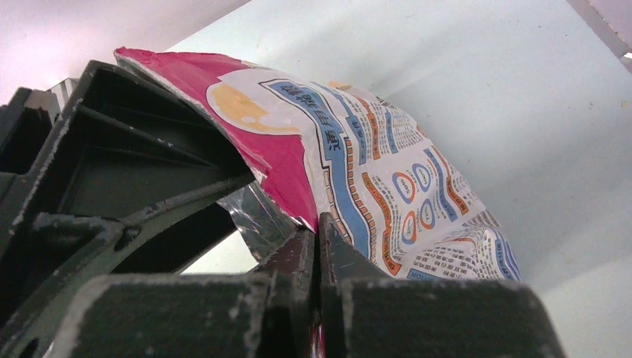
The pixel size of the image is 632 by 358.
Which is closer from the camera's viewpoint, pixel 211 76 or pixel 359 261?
pixel 359 261

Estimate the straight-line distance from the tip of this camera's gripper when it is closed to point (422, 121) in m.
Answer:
0.309

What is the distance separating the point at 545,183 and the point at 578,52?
0.171m

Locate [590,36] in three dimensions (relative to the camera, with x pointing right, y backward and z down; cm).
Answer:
(33.4, -39.0, -17.6)

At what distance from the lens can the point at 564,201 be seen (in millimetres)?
358

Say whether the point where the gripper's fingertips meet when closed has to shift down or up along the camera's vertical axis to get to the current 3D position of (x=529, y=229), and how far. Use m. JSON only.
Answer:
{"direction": "down", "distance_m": 0.039}

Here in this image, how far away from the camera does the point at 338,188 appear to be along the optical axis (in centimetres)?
16.7

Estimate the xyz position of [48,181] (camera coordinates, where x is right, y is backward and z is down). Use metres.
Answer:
(-0.076, -0.089, 0.001)

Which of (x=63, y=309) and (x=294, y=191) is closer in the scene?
(x=63, y=309)

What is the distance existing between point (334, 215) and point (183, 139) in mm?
75

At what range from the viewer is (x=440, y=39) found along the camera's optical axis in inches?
16.89

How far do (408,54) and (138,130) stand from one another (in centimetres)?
40.1

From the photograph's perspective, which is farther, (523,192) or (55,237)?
(523,192)

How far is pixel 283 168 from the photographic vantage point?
0.130 m

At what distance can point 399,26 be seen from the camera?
0.446 metres

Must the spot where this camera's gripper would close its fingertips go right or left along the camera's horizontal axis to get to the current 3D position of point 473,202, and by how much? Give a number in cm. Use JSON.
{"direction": "right", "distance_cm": 16.6}

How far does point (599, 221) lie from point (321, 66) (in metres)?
0.384

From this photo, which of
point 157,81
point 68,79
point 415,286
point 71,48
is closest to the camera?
point 415,286

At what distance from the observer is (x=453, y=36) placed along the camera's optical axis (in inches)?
16.76

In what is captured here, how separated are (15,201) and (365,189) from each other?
0.498 ft

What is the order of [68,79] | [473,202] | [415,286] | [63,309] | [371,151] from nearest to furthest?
[415,286], [63,309], [371,151], [473,202], [68,79]

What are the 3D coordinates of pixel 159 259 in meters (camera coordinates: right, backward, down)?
(-0.077, -0.154, 0.038)

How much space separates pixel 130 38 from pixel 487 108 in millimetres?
560

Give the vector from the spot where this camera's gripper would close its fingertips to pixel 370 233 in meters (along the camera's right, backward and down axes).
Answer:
(0.029, -0.031, 0.012)

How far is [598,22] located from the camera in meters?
0.393

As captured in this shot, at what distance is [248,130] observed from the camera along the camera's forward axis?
0.130 m

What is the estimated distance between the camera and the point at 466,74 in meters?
0.412
